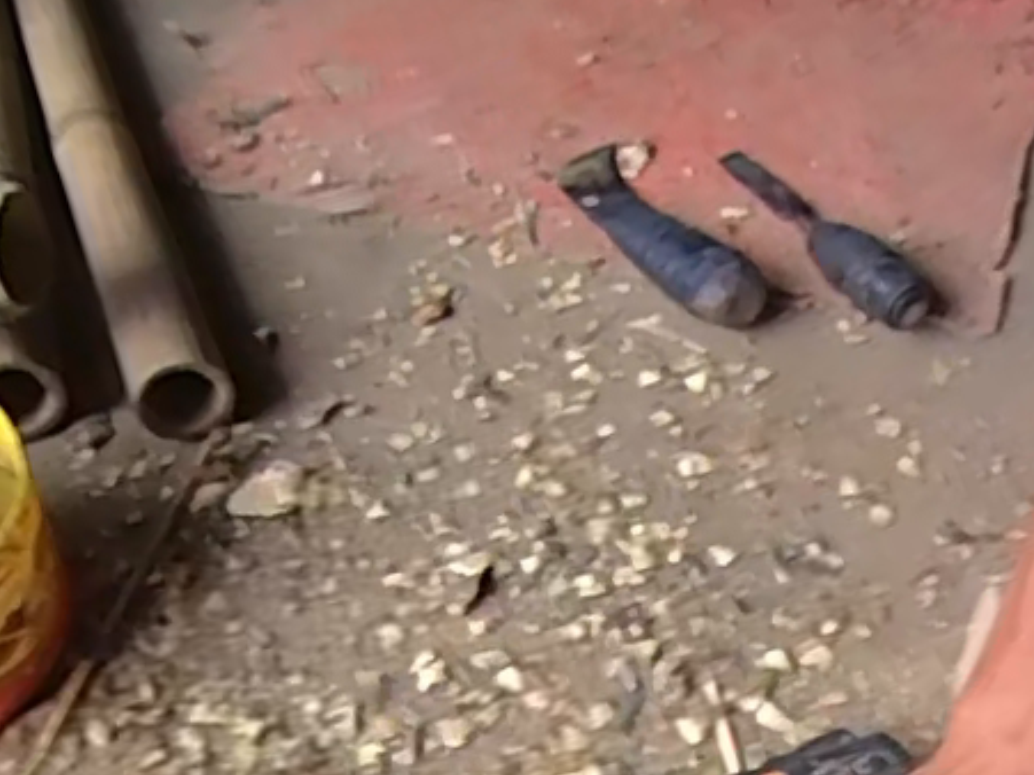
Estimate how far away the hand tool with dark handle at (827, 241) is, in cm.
78.7
